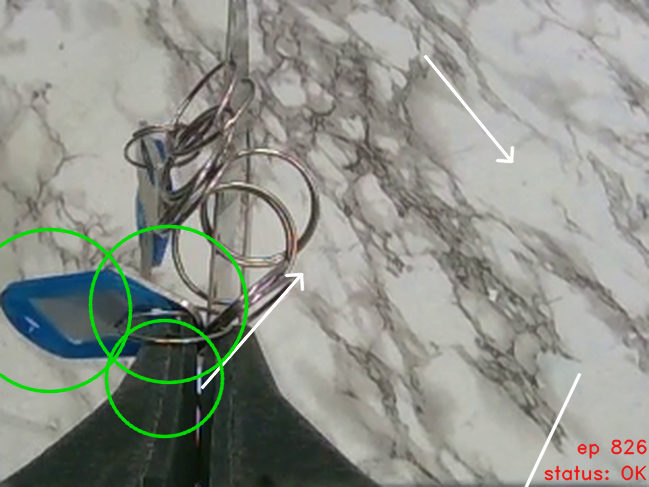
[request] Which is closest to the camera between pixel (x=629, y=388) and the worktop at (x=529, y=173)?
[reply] pixel (x=629, y=388)
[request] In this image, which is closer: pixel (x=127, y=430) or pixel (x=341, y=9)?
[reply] pixel (x=127, y=430)
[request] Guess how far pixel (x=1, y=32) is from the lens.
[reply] 46.1 cm
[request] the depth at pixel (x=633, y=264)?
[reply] 51.4 cm
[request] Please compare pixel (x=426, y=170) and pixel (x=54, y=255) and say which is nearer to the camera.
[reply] pixel (x=54, y=255)
